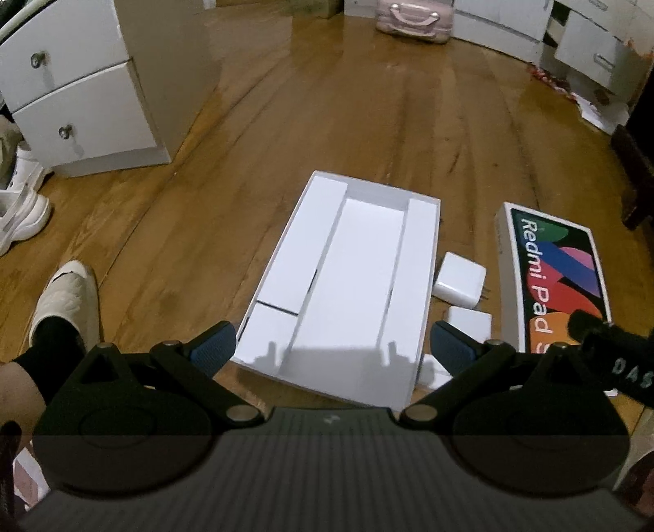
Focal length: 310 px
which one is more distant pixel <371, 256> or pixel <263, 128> pixel <263, 128>
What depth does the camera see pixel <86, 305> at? 0.278 metres
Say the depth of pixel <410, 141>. 0.489 metres
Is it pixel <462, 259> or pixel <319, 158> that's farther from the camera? pixel <319, 158>
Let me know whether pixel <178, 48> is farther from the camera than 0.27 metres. yes
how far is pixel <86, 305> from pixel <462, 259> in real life 0.452 metres
